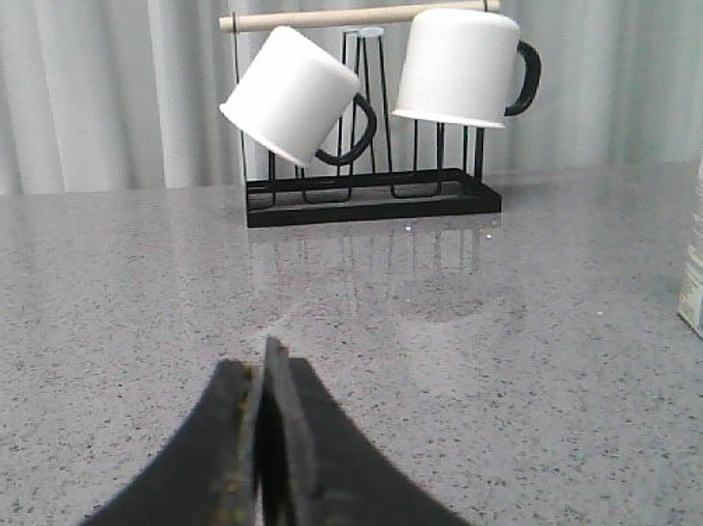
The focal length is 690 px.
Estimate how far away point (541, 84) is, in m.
0.738
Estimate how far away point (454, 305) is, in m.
0.423
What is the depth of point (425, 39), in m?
0.543
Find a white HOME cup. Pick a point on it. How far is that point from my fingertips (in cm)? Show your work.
Where the fingertips would meet: pixel (257, 444), depth ~ 11.6 cm
White HOME cup: pixel (294, 91), depth ~ 53.2 cm
Forward = object depth - fingertip depth = 53.2 - 11.6 = 41.6 cm
Right of the fingertips ~ 2.7 cm
Down from the fingertips ~ -15.4 cm
Total distance = sqrt(forward**2 + right**2 + down**2) = sqrt(41.6**2 + 2.7**2 + (-15.4)**2) = 44.4 cm
